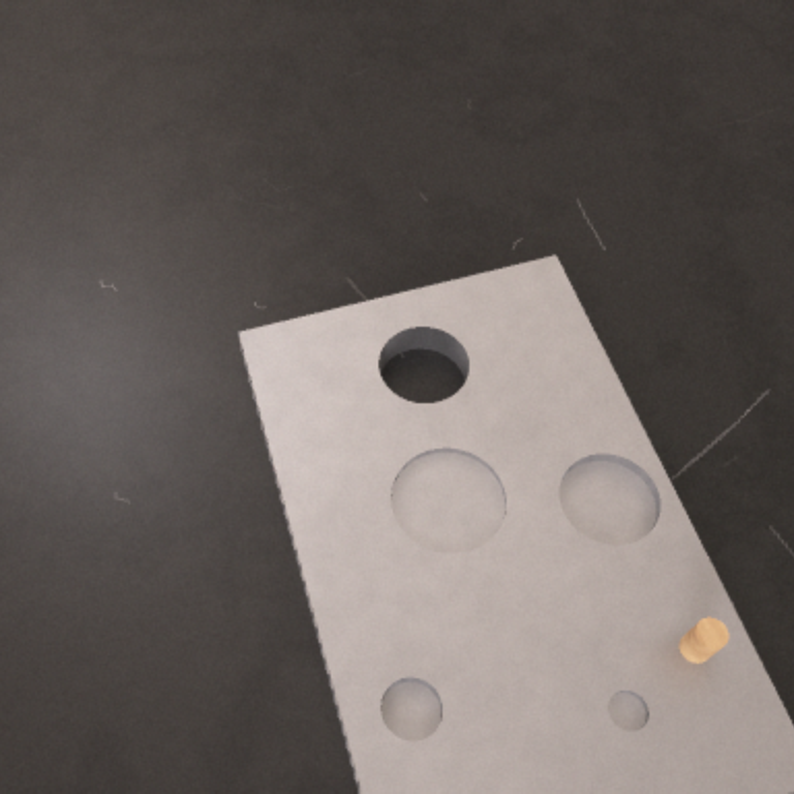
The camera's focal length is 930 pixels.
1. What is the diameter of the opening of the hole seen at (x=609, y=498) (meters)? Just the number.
0.033
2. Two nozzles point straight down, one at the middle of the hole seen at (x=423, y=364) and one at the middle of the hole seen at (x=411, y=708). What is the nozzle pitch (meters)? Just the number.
0.123
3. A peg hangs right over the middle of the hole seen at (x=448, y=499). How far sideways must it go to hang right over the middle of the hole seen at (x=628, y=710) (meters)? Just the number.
0.085
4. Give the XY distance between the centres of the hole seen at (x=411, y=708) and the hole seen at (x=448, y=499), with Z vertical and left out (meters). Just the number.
0.071
